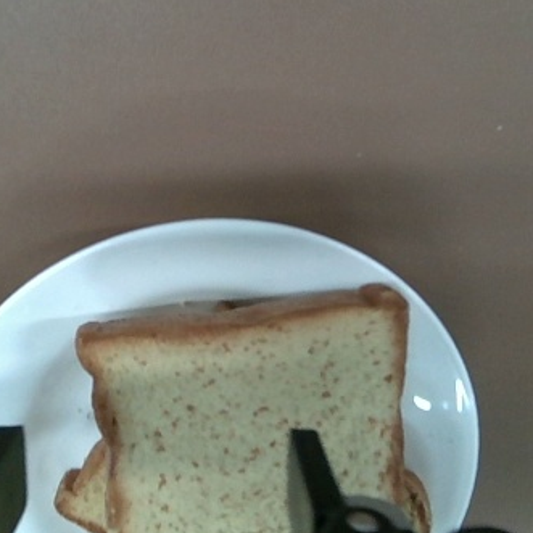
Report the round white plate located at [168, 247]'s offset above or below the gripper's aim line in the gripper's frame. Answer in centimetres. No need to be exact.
Shift 5 cm up.

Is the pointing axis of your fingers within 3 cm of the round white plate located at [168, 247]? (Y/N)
N

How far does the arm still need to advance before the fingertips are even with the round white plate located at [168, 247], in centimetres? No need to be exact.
It's 7 cm.

